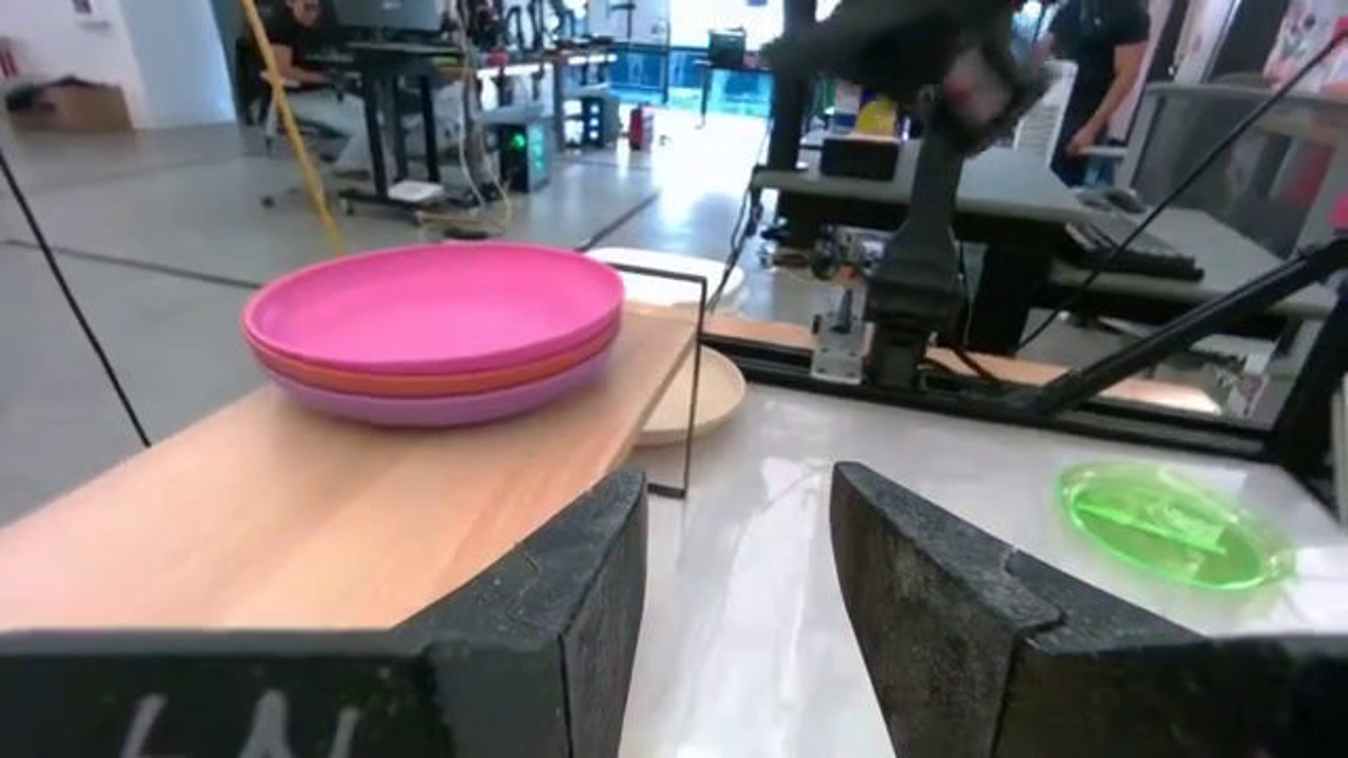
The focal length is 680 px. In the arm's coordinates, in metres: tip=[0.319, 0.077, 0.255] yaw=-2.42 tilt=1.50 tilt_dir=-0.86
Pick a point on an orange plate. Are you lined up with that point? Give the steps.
Orange plate: at (386, 386)
Where the gripper would land if it went straight down: below the picture
Offset right in the picture ≈ -0.136 m
Offset up in the picture ≈ 0.182 m
Picture right, in the arm's axes = (cos(yaw), sin(yaw)) = (cos(-2.42), sin(-2.42)) = (-0.751, -0.661)
Picture up, in the arm's axes = (-sin(yaw), cos(yaw)) = (0.661, -0.751)
Move = offset right × picture right + offset up × picture up = -0.136 × (-0.751, -0.661) + 0.182 × (0.661, -0.751) = (0.222, -0.047) m
Goal = tip + move = (0.319, 0.077) + (0.222, -0.047) = (0.541, 0.030) m
Length of the move = √(0.222² + (-0.047)²) = 0.227 m
Lined up (within 0.02 m)? 0.227 ≥ 0.02, so no
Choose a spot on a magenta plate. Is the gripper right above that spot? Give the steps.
Magenta plate: at (456, 306)
Where the gripper would land if it went straight down: below the picture
Offset right in the picture ≈ -0.139 m
Offset up in the picture ≈ 0.294 m
Picture right, in the arm's axes = (cos(yaw), sin(yaw)) = (cos(-2.42), sin(-2.42)) = (-0.751, -0.661)
Picture up, in the arm's axes = (-sin(yaw), cos(yaw)) = (0.661, -0.751)
Move = offset right × picture right + offset up × picture up = -0.139 × (-0.751, -0.661) + 0.294 × (0.661, -0.751) = (0.299, -0.129) m
Goal = tip + move = (0.319, 0.077) + (0.299, -0.129) = (0.618, -0.052) m
Length of the move = √(0.299² + (-0.129)²) = 0.326 m
Lined up (within 0.02 m)? 0.326 ≥ 0.02, so no
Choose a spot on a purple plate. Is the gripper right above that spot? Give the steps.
Purple plate: at (466, 409)
Where the gripper would land if it went straight down: below the picture
Offset right in the picture ≈ -0.105 m
Offset up in the picture ≈ 0.192 m
Picture right, in the arm's axes = (cos(yaw), sin(yaw)) = (cos(-2.42), sin(-2.42)) = (-0.751, -0.661)
Picture up, in the arm's axes = (-sin(yaw), cos(yaw)) = (0.661, -0.751)
Move = offset right × picture right + offset up × picture up = -0.105 × (-0.751, -0.661) + 0.192 × (0.661, -0.751) = (0.206, -0.075) m
Goal = tip + move = (0.319, 0.077) + (0.206, -0.075) = (0.525, 0.002) m
Length of the move = √(0.206² + (-0.075)²) = 0.219 m
Lined up (within 0.02 m)? 0.219 ≥ 0.02, so no
